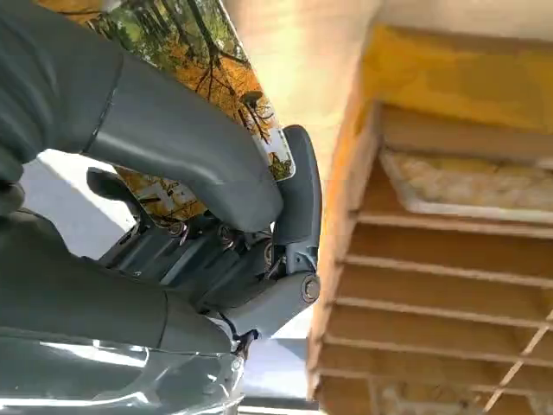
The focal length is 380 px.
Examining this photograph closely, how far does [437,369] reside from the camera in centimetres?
21.0

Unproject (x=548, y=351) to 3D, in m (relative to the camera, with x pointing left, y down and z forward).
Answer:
(-0.145, 0.077, 0.193)

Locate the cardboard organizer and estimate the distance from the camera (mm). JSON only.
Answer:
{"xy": [473, 258], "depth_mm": 171}

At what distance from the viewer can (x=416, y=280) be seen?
0.184 metres

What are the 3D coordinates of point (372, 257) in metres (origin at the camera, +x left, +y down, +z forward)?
(-0.044, 0.023, 0.171)

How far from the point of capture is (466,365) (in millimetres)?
212

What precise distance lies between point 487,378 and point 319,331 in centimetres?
10.2

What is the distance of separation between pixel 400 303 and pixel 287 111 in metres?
0.129

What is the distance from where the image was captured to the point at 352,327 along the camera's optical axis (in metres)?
0.195

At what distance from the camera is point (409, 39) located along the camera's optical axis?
0.184 metres

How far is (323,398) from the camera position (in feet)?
0.746

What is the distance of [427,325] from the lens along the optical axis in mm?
197

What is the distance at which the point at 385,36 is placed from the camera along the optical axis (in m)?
0.185

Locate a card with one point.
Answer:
(203, 87)
